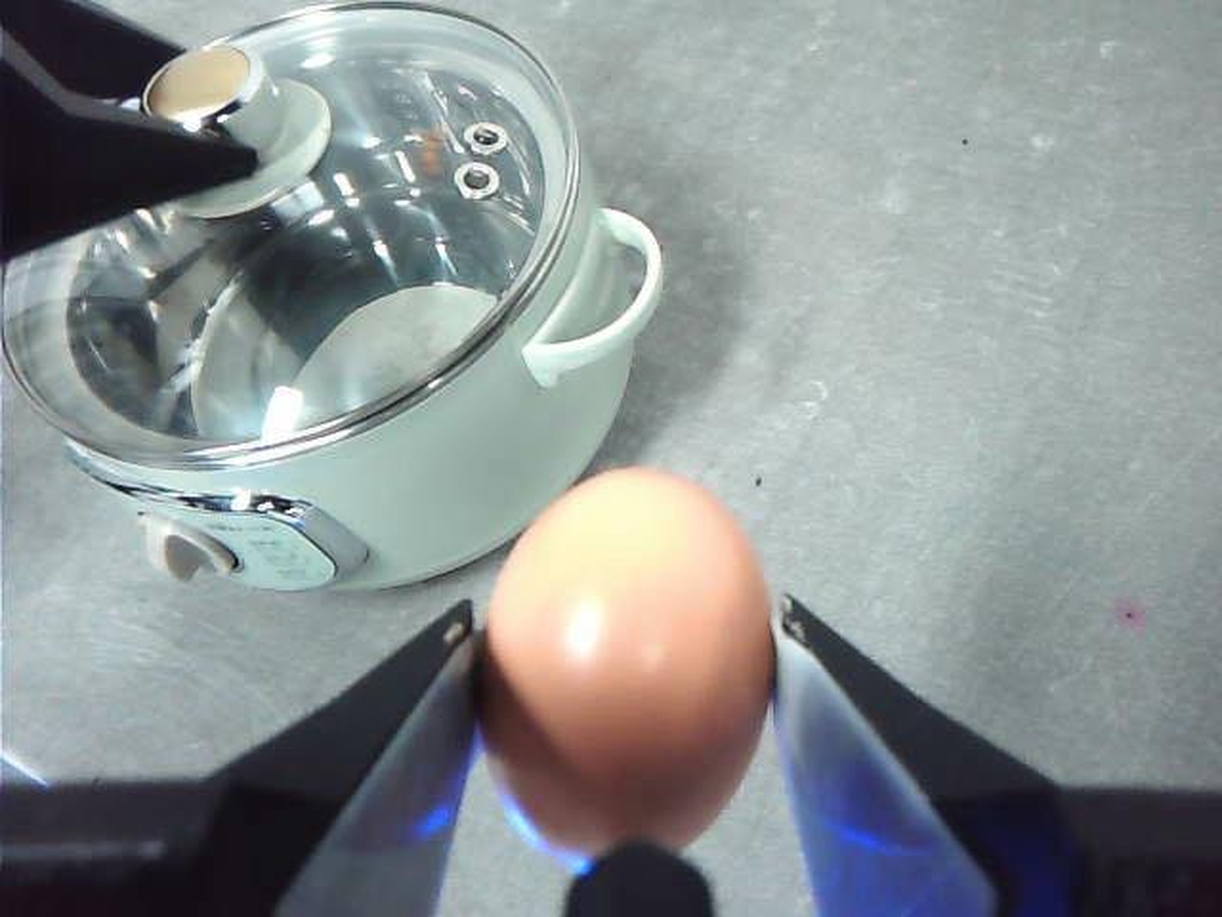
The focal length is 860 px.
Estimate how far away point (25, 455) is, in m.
0.482
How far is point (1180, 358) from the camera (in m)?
0.397
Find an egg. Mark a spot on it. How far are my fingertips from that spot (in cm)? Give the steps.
Where the fingertips would meet: at (625, 622), depth ≈ 13.4 cm
Egg: at (625, 673), depth ≈ 10.6 cm
Ahead = object depth − fingertip depth = 10.6 − 13.4 = -2.8 cm
Right of the fingertips ≈ 0.0 cm
Down from the fingertips ≈ 0.1 cm
Distance = √(ahead² + right² + down²) = √((-2.8)² + 0.0² + 0.1²) = 2.8 cm
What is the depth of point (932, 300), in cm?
43.5
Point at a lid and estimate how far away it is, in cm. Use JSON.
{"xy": [281, 306], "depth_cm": 45.8}
